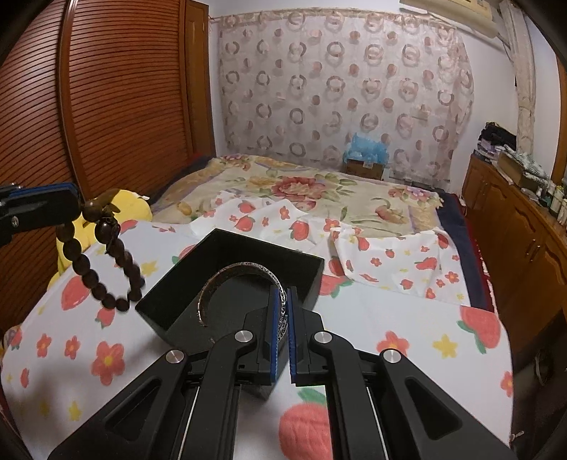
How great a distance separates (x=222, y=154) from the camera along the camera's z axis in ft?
7.326

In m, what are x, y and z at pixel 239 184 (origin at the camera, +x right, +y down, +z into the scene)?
(-0.223, -0.231, 1.096)

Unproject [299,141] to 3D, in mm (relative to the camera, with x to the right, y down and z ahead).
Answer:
(145, -812, 1902)

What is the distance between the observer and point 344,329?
0.641 feet

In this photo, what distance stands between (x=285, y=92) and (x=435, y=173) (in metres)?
1.485

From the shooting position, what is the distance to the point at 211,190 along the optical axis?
0.984 m

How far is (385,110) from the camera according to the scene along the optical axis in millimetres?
1497

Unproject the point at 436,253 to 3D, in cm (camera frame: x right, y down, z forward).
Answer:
(51.0, 7.4, 60.6)

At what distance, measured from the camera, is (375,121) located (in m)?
1.585

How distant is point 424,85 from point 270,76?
1315 mm

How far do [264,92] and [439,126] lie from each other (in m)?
1.550

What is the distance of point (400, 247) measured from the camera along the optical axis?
2.176 feet

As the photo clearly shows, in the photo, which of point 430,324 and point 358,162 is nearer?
point 430,324

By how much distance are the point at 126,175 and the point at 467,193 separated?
8.001ft

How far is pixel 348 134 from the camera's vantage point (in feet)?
5.678

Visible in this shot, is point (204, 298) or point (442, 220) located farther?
point (442, 220)

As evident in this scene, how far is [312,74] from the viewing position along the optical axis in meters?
1.514

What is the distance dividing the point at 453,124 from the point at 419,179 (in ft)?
2.021

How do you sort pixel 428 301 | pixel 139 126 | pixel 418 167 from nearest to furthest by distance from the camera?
1. pixel 428 301
2. pixel 139 126
3. pixel 418 167

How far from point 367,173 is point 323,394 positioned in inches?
66.68

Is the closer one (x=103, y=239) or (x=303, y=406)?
(x=103, y=239)

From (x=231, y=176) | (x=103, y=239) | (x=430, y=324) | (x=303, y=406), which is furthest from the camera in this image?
(x=231, y=176)

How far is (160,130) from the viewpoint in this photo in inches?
36.13
